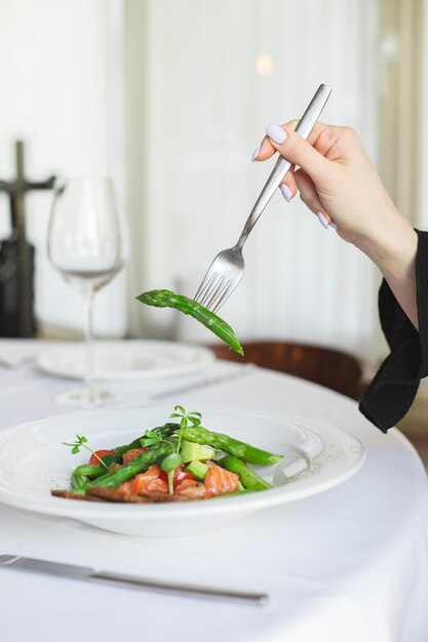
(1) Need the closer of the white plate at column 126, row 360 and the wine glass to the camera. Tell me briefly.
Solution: Looks like the wine glass.
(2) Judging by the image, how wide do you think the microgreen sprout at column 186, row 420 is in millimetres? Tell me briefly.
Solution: It's about 22 millimeters across.
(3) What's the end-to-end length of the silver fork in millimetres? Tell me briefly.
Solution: It comes to about 206 millimeters.
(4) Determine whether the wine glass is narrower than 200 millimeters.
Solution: yes
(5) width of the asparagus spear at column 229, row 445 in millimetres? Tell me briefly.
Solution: I'd put it at 12 millimeters.
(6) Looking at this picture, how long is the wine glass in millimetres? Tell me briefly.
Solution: close to 223 millimeters
